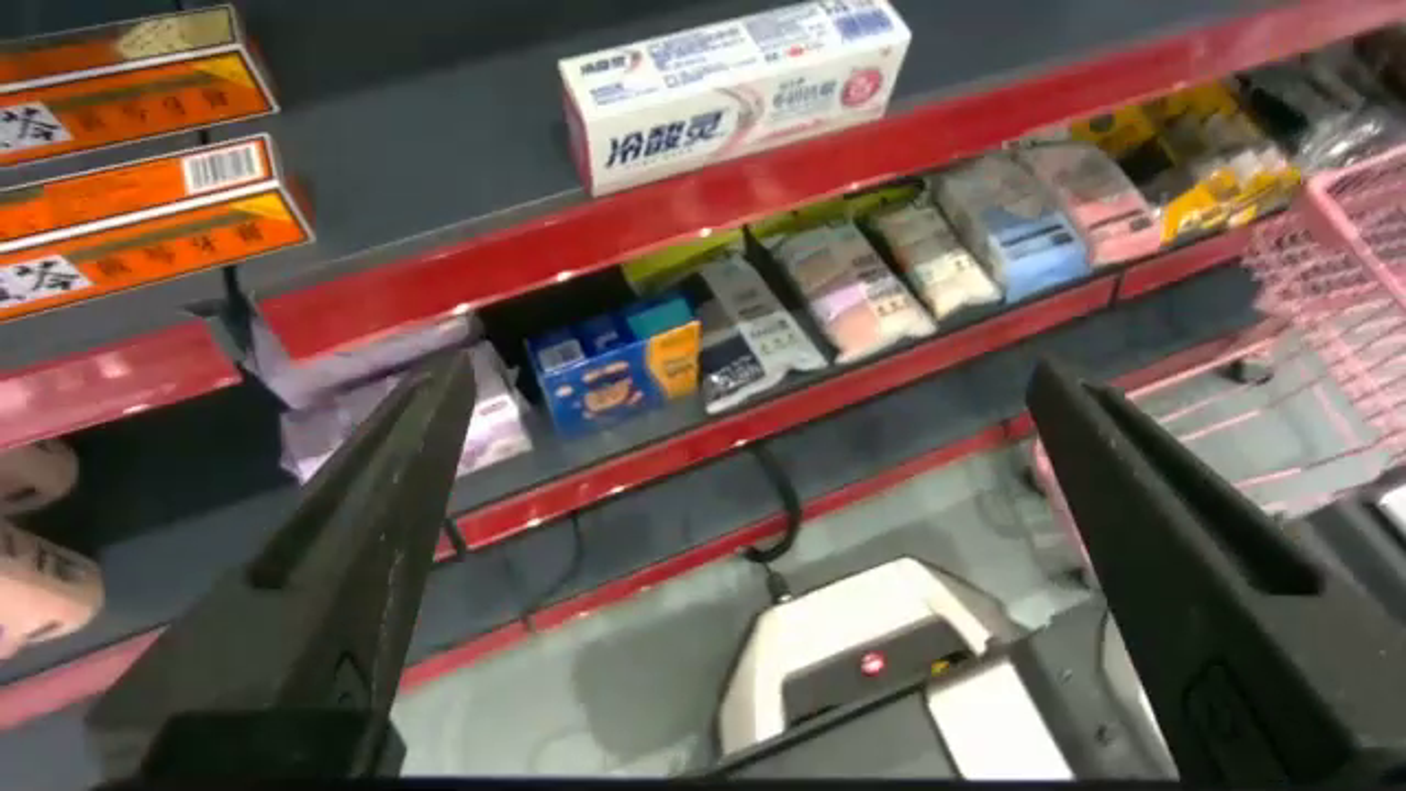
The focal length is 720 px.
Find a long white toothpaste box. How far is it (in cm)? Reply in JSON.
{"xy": [706, 95], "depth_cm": 36.9}
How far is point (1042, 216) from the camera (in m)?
0.893
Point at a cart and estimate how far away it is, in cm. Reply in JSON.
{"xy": [1286, 414], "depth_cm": 144.0}
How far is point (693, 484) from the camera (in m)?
1.195
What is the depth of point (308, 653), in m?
0.070
